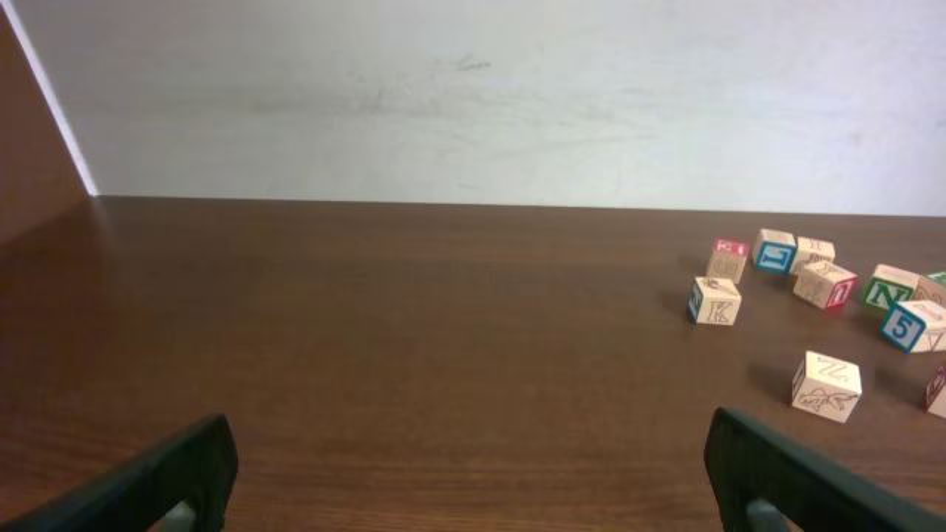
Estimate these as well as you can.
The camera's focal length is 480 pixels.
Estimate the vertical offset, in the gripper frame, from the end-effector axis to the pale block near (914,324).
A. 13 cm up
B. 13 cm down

B. 13 cm down

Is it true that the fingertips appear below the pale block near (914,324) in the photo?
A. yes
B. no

A. yes

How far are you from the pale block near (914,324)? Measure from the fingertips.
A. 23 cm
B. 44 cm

B. 44 cm

